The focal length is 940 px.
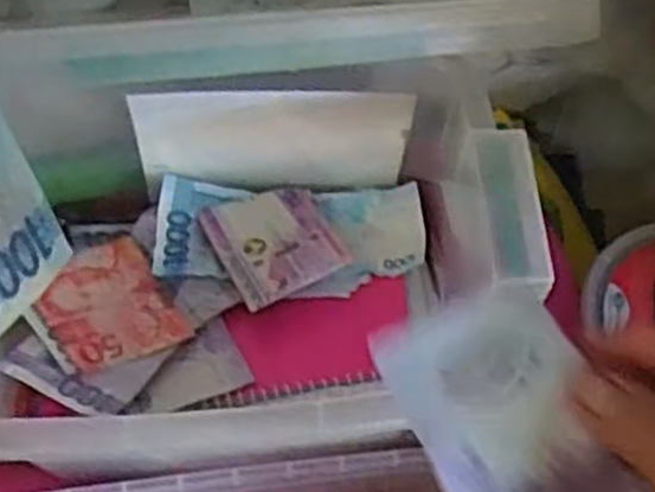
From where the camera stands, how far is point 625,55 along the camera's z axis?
590mm

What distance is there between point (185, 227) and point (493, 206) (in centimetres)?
18.4

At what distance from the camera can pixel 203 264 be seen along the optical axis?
1.754 feet

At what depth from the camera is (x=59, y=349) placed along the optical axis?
0.490 meters

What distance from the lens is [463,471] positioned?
291mm

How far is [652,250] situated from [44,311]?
34.9 centimetres

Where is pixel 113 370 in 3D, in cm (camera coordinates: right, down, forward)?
(-10.9, 6.3, 48.8)

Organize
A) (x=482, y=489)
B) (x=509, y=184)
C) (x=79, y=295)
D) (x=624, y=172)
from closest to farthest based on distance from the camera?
(x=482, y=489) → (x=509, y=184) → (x=79, y=295) → (x=624, y=172)

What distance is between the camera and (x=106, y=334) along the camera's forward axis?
1.652 ft

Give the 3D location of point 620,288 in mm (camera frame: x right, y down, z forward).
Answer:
(173, 25, 548)

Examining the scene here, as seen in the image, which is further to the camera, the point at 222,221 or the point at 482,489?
the point at 222,221

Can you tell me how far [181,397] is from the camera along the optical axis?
48.9 centimetres

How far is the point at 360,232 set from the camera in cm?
56.5

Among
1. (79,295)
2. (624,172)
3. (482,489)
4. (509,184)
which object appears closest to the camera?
(482,489)

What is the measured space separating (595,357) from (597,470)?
0.037 meters

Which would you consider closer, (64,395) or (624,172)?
(64,395)

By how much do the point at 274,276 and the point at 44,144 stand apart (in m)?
0.174

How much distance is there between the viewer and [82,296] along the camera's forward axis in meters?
0.519

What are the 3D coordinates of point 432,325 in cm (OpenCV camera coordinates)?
(3.4, 2.6, 30.4)

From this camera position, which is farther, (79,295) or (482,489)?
(79,295)

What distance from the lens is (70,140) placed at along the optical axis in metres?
0.593

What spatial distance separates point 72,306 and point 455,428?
0.927 feet
